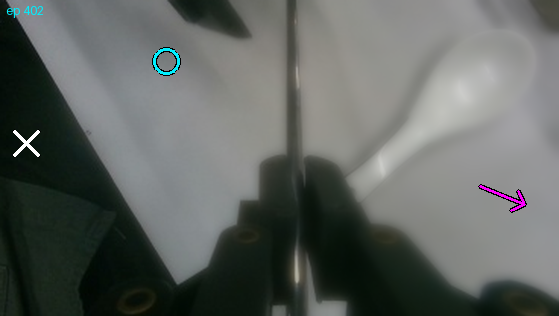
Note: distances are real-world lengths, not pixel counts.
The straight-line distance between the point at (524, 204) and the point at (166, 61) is 21.6 cm.
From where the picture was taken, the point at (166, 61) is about 18.1 cm away.
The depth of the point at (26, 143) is 22.8 cm.
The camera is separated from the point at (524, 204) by 19.0 cm.
